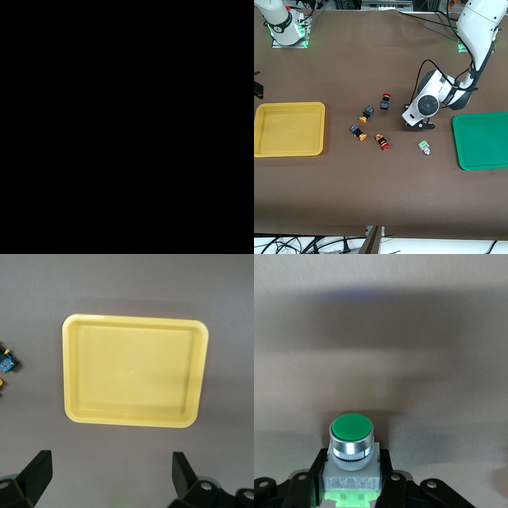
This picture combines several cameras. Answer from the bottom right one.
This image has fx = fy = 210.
Let me check the distance from the green-capped button located at 350,447 to the point at 468,397. Report lengths in cm. A rough figure will do. 8 centimeters.
How far is the green-capped button located at 350,447 from me, looking through this camera? Report lengths in cm. A rough figure will do. 12 centimeters.
How distant is the point at 342,296 from the point at 394,429? Report lengths in cm. A rough figure will do. 10 centimeters.
I want to know how far the point at 353,286 is from the camera. Report lengths in cm. A rough figure will do. 11 centimeters.
For this image, determine the depth of the point at 468,397. Report lengths in cm. A rough figure will do. 14 centimeters.
Which has more distance from the camera: the point at 485,346 or the point at 394,429? The point at 394,429.
what depth is the point at 342,296 at
Report lengths in cm. A rough figure will do. 11 centimeters.
